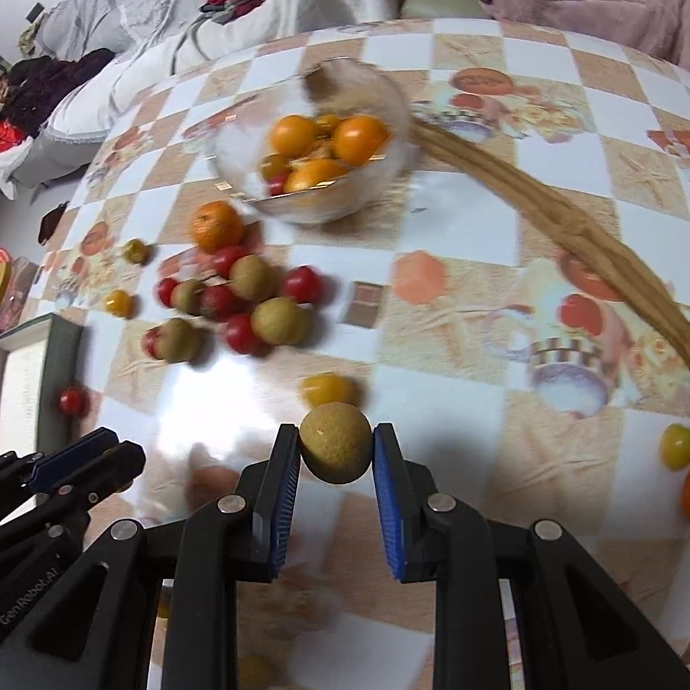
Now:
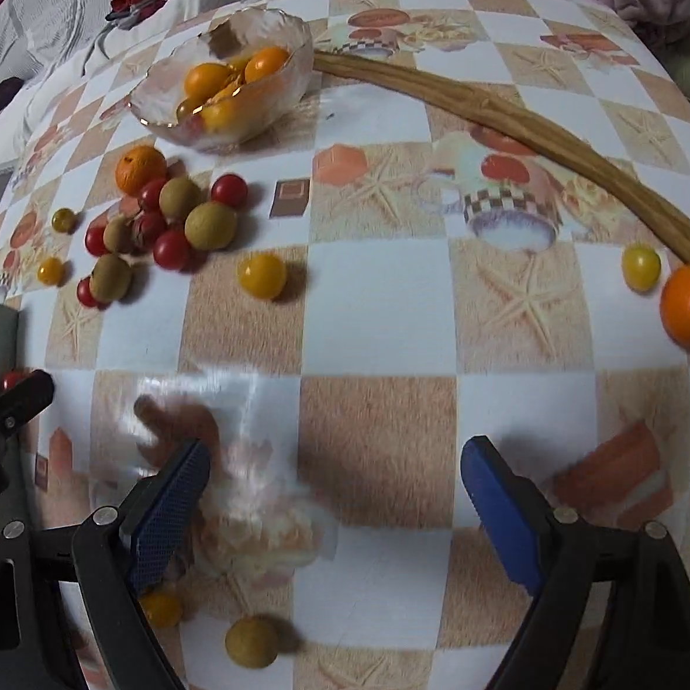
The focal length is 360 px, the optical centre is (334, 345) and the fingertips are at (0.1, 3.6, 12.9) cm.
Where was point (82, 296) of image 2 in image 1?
[149, 347]
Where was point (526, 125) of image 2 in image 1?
[616, 264]
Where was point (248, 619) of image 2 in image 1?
[253, 657]
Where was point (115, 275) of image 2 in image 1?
[183, 343]
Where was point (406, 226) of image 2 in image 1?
[468, 367]
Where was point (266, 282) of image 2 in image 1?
[326, 404]
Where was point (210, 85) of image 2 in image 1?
[297, 146]
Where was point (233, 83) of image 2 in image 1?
[321, 150]
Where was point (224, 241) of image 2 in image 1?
[293, 340]
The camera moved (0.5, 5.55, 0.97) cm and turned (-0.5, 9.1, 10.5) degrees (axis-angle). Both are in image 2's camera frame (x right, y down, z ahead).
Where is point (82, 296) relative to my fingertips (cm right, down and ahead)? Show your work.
Match in image 1: (149, 347)
Lens distortion: too large to triangulate
Depth by eye ~ 18.0 cm
Right of the camera ~ -15.4 cm
Down from the camera ~ -3.0 cm
From the fingertips = (right, down, depth) - fingertips = (-15.4, -3.0, 18.0) - (0.1, 3.6, 12.9) = (-15.5, -6.6, 5.1) cm
Between the fingers? no
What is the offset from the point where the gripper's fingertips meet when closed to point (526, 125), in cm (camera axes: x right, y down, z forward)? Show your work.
Match in image 1: (616, 264)
Lens distortion: too large to triangulate
Depth by eye ~ 15.1 cm
Right of the camera ~ 10.7 cm
Down from the camera ~ -12.2 cm
From the fingertips = (right, down, depth) - fingertips = (10.7, -12.2, 15.1) - (0.1, 3.6, 12.9) = (10.6, -15.8, 2.2) cm
Between the fingers? no
